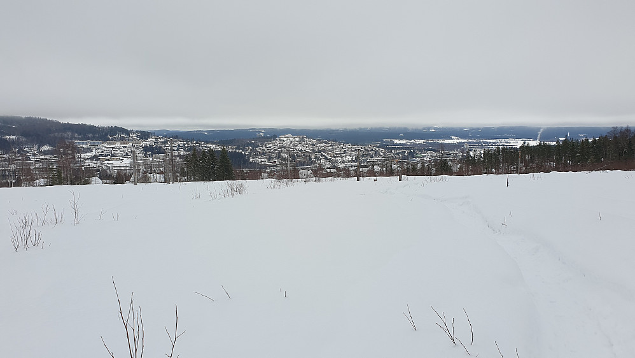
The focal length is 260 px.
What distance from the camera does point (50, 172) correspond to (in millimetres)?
26750

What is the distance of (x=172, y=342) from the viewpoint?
5.65ft

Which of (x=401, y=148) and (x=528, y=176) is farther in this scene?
(x=401, y=148)

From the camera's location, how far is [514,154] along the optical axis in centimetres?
4362

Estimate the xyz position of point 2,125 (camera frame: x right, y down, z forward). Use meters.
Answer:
(-81.45, -13.92, 67.88)

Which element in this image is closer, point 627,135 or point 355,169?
point 355,169

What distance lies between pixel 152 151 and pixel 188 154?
94.6 ft

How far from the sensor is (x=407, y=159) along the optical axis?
55.0m

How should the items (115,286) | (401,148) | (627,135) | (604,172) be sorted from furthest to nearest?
(401,148)
(627,135)
(604,172)
(115,286)

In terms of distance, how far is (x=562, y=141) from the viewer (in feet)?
144

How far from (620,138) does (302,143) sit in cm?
5987

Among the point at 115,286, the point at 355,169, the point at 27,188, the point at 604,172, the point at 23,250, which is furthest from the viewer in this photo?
the point at 355,169

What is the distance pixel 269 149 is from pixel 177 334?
6264cm

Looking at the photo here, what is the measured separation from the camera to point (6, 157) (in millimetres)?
33094

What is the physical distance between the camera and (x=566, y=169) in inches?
1123

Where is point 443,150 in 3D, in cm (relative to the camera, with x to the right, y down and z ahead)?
(2067, -476, 4312)

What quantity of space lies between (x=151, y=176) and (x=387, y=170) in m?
33.1

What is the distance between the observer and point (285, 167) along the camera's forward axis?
1212 inches

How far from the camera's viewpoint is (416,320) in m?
2.04

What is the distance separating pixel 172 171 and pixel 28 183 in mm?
12243

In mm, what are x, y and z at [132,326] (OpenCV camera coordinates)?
(-1292, 1026, 1827)

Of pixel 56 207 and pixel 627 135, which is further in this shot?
pixel 627 135

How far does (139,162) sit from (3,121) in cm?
7941
